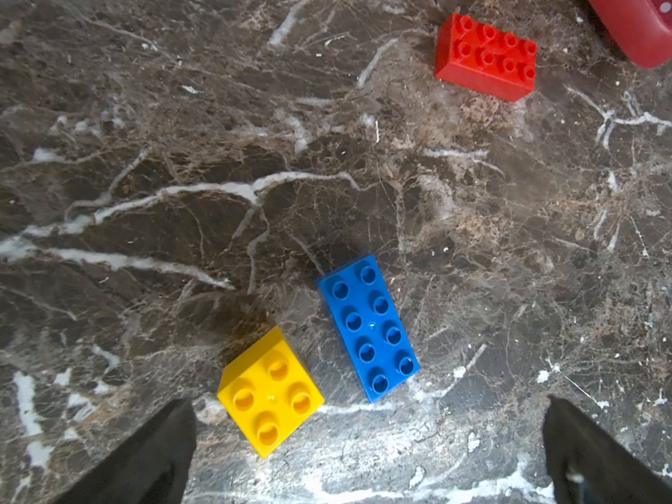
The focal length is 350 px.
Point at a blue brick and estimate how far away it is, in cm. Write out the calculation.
Position in the image: (353, 287)
Edges: (343, 266), (397, 386)
Span in the image = √((397 - 343)² + (386 - 266)²) = 132 px
True span ≈ 6.4 cm
Distance = focal length · true span / span in the image = 350 · 6.4 / 132 = 17.0 cm
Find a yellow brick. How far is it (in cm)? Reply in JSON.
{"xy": [270, 396], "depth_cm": 14.3}
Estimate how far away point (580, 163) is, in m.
0.261
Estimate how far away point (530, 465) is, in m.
0.223
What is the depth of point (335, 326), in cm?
19.4
